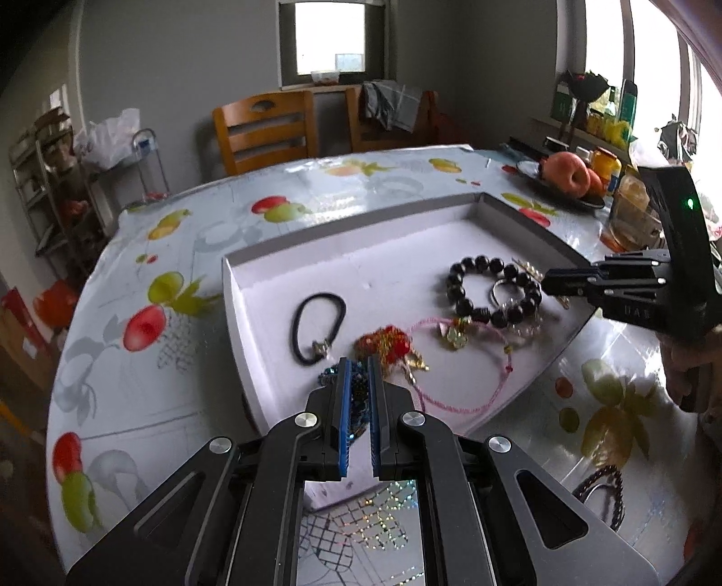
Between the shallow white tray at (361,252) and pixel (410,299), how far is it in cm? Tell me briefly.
Estimated: 7cm.
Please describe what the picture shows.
The picture shows a gripper reaching toward a shallow white box of bracelets and other jewellery on a table, with a second gripper on the right and chairs and windows behind.
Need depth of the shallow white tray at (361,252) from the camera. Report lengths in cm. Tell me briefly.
Roughly 26cm from the viewpoint.
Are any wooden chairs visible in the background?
Yes, wooden chairs are visible.
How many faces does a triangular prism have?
Five faces.
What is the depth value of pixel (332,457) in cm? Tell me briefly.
7cm from the camera.
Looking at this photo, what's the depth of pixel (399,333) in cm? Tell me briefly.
It's roughly 17cm from the lens.
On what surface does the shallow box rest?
It rests on a table covered with a shiny, fruit-patterned tablecloth.
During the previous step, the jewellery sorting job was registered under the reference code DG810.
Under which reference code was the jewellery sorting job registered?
The job was registered under the reference code DG810.
